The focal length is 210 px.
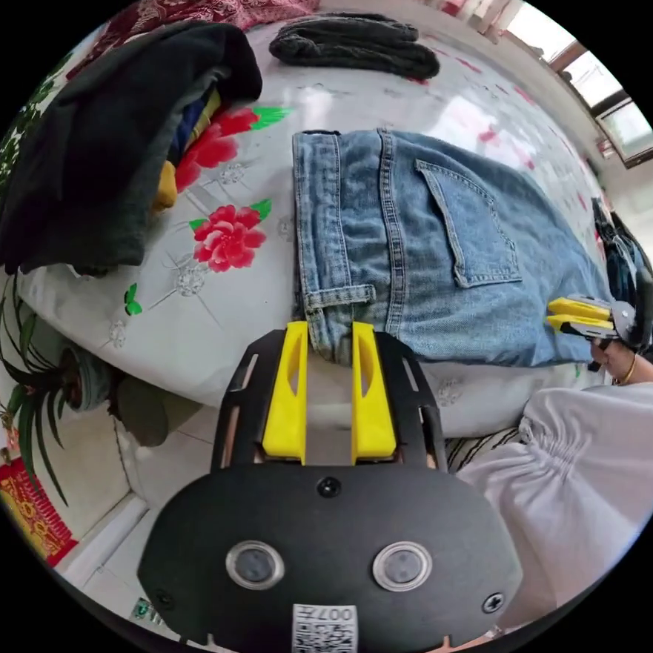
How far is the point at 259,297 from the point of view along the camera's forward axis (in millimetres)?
220

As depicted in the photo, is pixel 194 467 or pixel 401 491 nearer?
pixel 401 491

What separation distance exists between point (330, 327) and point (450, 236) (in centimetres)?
15.1

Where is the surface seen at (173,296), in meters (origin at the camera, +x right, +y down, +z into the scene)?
(-0.184, -0.036, 0.210)

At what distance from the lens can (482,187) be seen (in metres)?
0.212

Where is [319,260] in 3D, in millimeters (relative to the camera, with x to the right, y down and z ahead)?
(-7, -59, 181)

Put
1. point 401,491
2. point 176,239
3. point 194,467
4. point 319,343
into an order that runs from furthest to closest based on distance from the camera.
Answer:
point 194,467, point 176,239, point 319,343, point 401,491

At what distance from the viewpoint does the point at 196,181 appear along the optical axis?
0.221 m

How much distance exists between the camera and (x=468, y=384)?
9.22 inches

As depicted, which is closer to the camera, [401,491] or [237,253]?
[401,491]

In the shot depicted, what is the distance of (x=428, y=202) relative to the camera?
0.616 feet

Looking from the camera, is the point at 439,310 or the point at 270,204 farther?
the point at 270,204

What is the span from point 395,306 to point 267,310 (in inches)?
5.15

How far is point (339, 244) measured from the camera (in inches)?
7.23

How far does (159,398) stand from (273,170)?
923 mm

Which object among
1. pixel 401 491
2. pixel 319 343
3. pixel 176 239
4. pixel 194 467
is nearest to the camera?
pixel 401 491

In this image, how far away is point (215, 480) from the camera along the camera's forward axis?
0.046 m

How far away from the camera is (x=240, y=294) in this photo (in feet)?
0.714

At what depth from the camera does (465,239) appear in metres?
0.189

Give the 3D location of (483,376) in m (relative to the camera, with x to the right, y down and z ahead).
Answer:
(0.220, 0.070, 0.237)

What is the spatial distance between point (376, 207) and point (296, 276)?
0.375 ft

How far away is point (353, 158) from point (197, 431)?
145.0 cm

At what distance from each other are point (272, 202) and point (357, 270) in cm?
15.1
